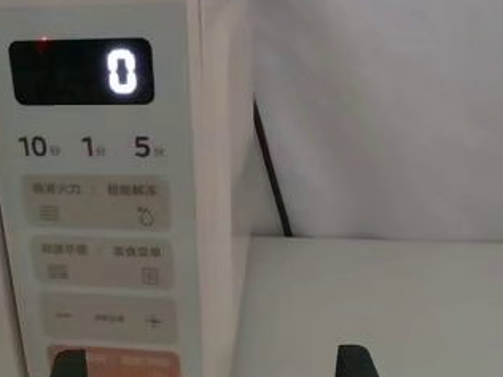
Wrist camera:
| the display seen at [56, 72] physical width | 2.3 cm. |
